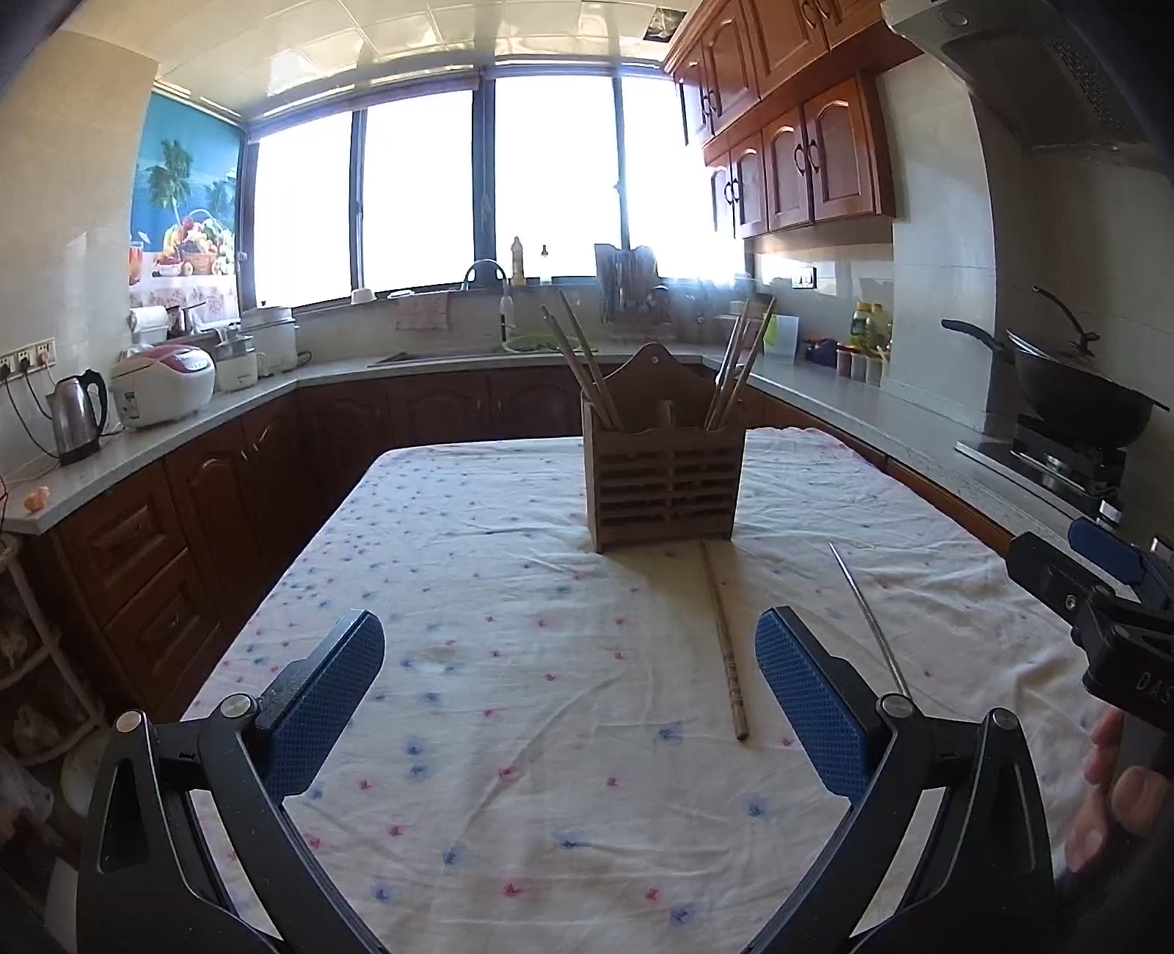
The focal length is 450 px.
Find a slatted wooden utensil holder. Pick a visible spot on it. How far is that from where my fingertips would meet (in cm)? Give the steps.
Where the fingertips would meet: pixel (564, 600), depth ≈ 13.1 cm
Slatted wooden utensil holder: pixel (662, 478), depth ≈ 40.3 cm
Forward = object depth − fingertip depth = 40.3 − 13.1 = 27.2 cm
Right of the fingertips ≈ 8.8 cm
Down from the fingertips ≈ -3.8 cm
Distance = √(forward² + right² + down²) = √(27.2² + 8.8² + (-3.8)²) = 28.8 cm
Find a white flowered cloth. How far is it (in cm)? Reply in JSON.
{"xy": [540, 776], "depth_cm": 20.3}
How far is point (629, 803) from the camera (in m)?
0.18
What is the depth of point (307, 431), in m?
1.45
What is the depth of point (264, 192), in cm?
166.4
